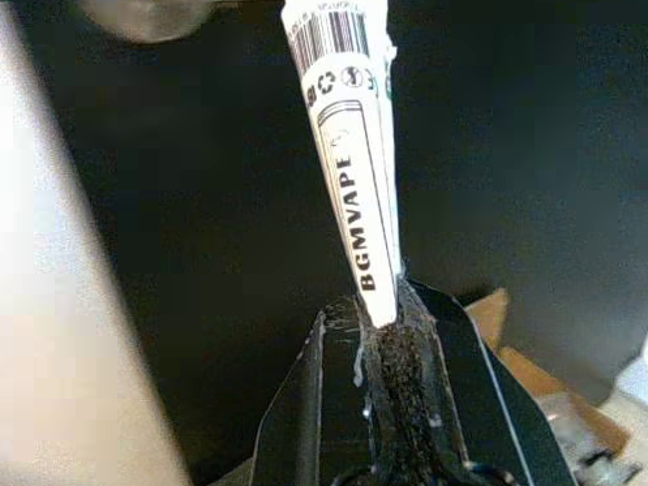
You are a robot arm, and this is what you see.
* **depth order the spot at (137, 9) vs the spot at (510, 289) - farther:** The spot at (510, 289)
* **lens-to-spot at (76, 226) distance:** 32.9 centimeters
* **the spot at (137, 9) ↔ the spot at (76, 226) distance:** 13.5 centimeters
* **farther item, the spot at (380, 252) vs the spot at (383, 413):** The spot at (380, 252)
